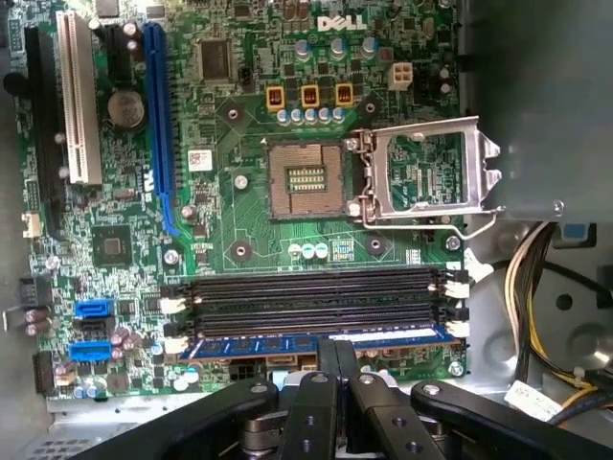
Q: The open processor socket width?
A: 39 millimetres
Q: What's the range from the camera to the ram?
A: 190 millimetres
